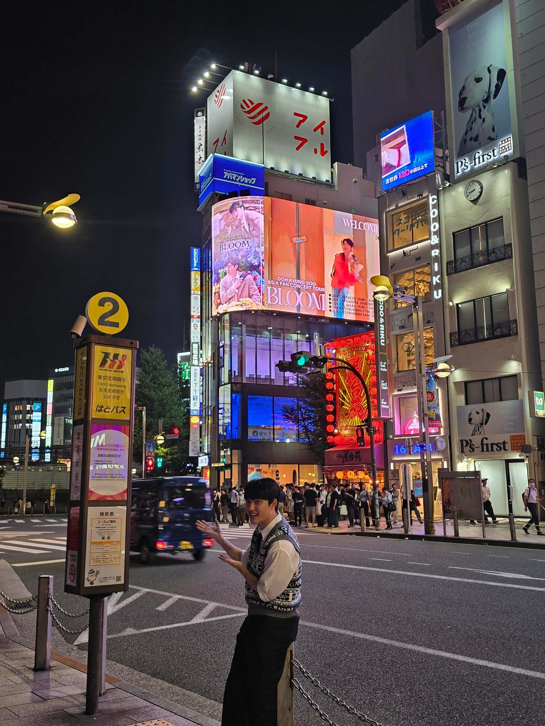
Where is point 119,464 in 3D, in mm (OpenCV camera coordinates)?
(-1343, 891, 5641)

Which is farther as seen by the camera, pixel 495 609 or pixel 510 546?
pixel 510 546

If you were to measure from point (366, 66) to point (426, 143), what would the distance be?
90.2 ft

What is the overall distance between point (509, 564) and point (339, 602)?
5.44m

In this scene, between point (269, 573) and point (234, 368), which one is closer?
point (269, 573)

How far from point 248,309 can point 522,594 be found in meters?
44.1

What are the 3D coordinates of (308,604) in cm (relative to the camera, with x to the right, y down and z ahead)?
(54, 359, 955)

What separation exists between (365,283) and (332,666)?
54.8 metres

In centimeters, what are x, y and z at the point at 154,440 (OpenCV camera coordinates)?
(-716, 470, 3906)

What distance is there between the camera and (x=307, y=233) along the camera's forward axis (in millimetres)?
56531

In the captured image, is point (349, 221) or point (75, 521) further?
point (349, 221)

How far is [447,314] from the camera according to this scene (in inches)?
1342

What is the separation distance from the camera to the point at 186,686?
591 centimetres

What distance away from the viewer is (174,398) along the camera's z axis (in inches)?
2442

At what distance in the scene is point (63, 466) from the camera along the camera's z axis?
198 ft

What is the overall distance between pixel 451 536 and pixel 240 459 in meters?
33.9

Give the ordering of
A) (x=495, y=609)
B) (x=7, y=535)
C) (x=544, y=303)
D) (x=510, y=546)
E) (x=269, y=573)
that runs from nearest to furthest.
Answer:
(x=269, y=573)
(x=495, y=609)
(x=510, y=546)
(x=7, y=535)
(x=544, y=303)

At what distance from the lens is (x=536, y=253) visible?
99.3ft

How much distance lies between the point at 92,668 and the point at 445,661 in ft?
11.4

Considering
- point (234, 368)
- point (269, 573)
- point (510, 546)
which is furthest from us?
point (234, 368)

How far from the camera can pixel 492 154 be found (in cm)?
3372

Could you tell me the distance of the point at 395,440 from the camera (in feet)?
121

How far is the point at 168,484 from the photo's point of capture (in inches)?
602
